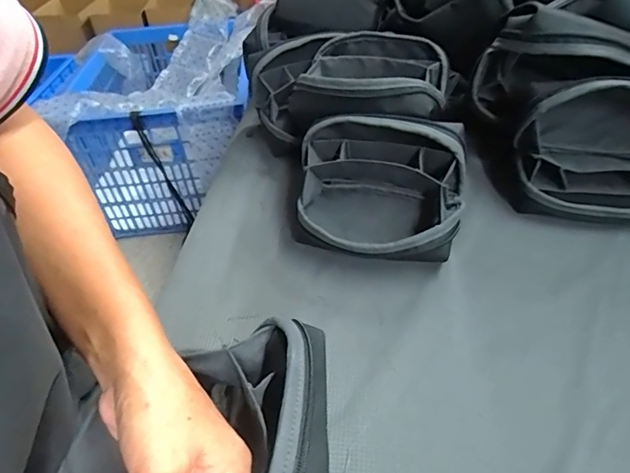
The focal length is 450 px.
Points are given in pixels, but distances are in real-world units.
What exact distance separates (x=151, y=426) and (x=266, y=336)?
11.1cm

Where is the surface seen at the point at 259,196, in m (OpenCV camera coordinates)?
(-0.071, -0.052, 0.577)

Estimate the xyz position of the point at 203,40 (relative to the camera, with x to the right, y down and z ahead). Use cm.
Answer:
(-63.5, -111.5, 255.1)

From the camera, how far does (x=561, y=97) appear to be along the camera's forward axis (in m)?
0.430

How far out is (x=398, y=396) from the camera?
1.156ft

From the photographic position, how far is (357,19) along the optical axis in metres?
0.795

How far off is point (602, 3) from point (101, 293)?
2.672ft

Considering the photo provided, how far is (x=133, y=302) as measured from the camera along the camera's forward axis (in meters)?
0.243

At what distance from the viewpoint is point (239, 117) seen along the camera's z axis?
160.0cm

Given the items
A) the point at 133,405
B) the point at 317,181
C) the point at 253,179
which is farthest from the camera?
the point at 253,179

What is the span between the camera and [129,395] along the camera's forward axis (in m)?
0.212

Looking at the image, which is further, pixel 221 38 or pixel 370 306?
pixel 221 38

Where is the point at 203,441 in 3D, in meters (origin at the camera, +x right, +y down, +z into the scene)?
(-0.052, 0.097, 0.211)

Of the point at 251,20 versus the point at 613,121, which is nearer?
the point at 613,121

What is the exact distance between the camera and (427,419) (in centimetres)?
34.0

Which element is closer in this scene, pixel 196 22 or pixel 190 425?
pixel 190 425

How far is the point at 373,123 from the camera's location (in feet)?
1.522

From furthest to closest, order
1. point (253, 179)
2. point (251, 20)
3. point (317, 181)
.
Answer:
point (251, 20) → point (253, 179) → point (317, 181)

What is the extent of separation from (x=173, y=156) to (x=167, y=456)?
165.2 centimetres

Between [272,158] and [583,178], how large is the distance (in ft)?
1.269

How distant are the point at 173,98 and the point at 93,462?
2.061 metres

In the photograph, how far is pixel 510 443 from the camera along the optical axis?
0.328 meters

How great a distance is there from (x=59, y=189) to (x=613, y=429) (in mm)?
425
